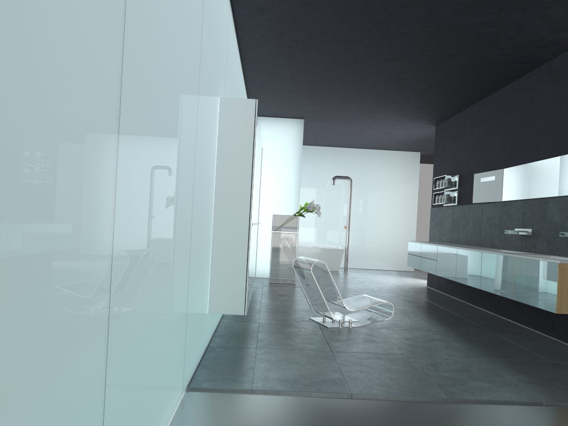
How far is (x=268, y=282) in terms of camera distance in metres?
10.7

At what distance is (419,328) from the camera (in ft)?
21.7

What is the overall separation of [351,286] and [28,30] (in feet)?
33.2

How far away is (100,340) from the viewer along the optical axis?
1.75 metres

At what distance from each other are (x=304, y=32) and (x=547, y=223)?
415 cm

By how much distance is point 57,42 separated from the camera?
1285 mm

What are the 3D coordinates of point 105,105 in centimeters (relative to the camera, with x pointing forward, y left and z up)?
(167, 61, 40)

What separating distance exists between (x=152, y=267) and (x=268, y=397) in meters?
1.79

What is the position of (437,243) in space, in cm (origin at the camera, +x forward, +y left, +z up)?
(970, -304, -38)

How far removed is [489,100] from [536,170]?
2.27m

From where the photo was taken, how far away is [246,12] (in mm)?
5818

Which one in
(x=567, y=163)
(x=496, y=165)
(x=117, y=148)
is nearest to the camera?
(x=117, y=148)

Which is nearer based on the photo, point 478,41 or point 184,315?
point 184,315

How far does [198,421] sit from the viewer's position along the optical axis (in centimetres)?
327

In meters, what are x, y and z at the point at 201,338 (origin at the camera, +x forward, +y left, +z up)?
(4.59, 0.77, -1.07)

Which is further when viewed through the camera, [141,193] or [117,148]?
[141,193]

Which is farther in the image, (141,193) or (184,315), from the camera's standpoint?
(184,315)

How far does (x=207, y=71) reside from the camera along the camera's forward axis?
4.06 m

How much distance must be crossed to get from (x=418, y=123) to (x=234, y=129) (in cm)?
744

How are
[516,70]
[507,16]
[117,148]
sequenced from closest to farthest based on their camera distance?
[117,148] < [507,16] < [516,70]

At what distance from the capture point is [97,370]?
5.70 feet

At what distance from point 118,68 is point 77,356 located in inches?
40.1

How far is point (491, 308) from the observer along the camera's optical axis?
326 inches
